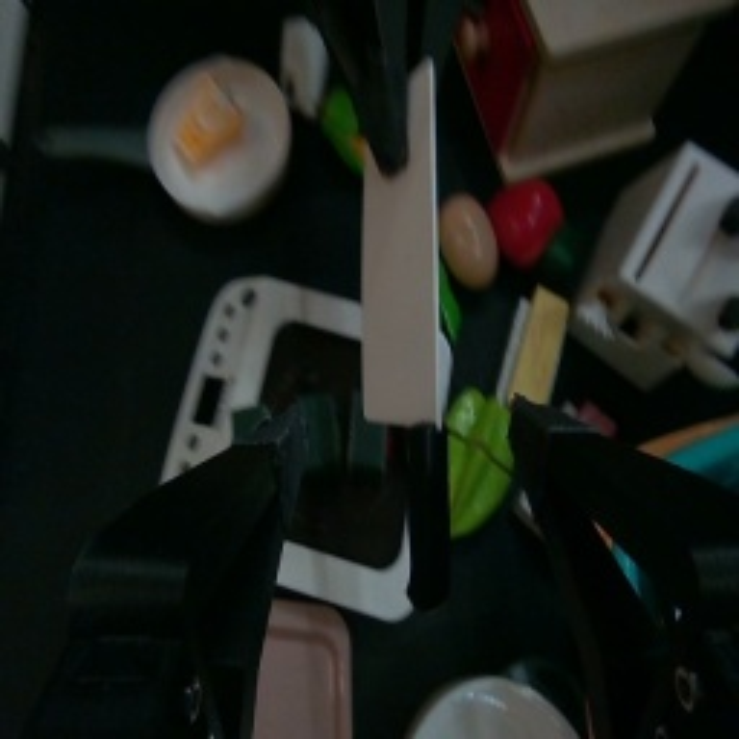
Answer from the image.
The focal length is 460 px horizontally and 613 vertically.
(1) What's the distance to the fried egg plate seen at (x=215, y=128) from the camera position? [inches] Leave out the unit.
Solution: 14.8
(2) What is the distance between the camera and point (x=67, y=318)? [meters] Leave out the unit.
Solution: 0.353
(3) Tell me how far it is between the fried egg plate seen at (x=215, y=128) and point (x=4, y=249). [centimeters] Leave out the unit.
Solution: 18.6
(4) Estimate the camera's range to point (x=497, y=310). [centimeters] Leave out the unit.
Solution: 37.0
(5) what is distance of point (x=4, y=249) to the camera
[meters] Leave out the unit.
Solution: 0.366
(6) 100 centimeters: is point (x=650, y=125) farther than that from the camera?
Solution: No
